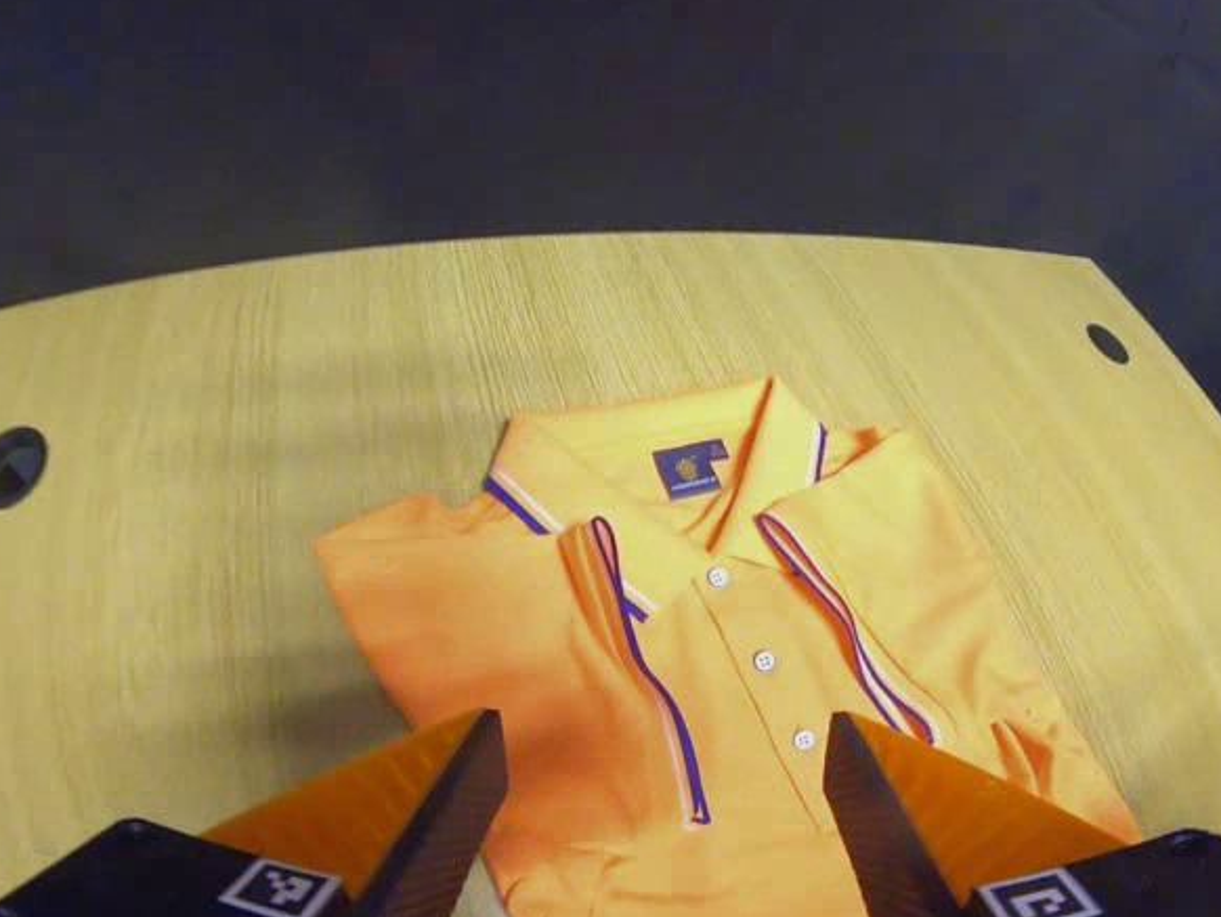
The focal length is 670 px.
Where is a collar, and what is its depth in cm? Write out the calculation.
Location: (563, 445)
Endpoints: (526, 522), (817, 480)
Span in the image = sqrt((817 - 526)^2 + (522 - 480)^2) = 294 px
True span: about 14.2 cm
Depth = focal length * true span / span in the image = 670 * 14.2 / 294 = 32.4 cm
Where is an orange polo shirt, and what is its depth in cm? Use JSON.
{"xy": [703, 582], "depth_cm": 28.9}
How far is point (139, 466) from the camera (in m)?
0.254
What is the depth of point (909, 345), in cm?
40.9
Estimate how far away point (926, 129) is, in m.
0.419
